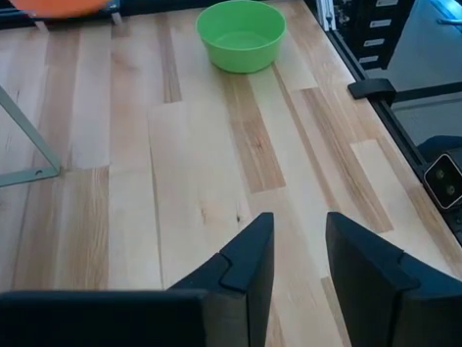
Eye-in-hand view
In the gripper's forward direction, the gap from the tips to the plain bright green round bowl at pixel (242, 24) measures 417mm.
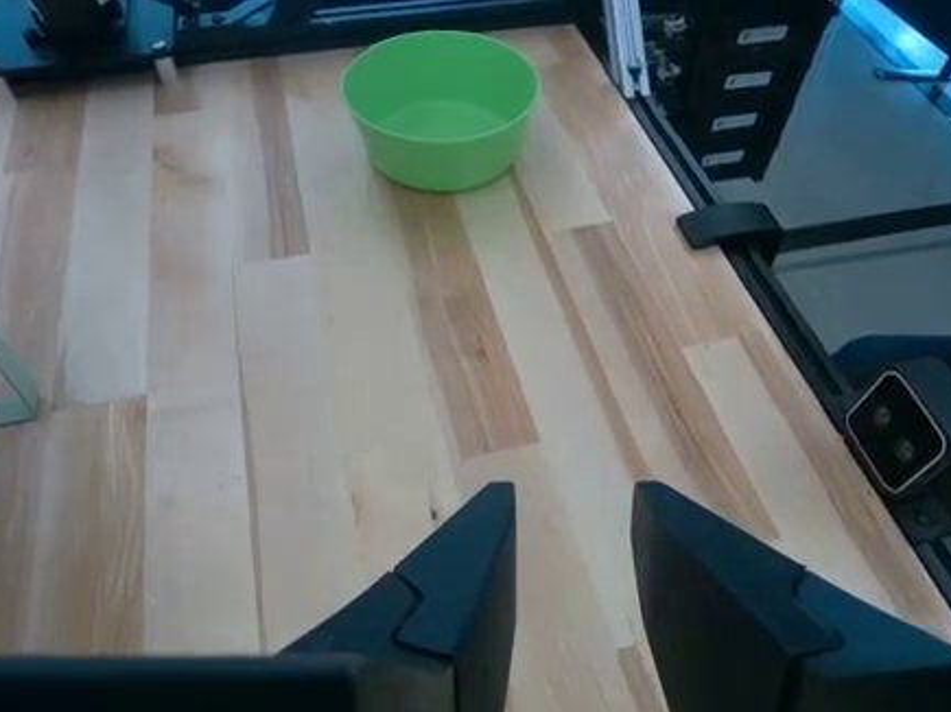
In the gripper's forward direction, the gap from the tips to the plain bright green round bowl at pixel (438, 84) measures 418mm.
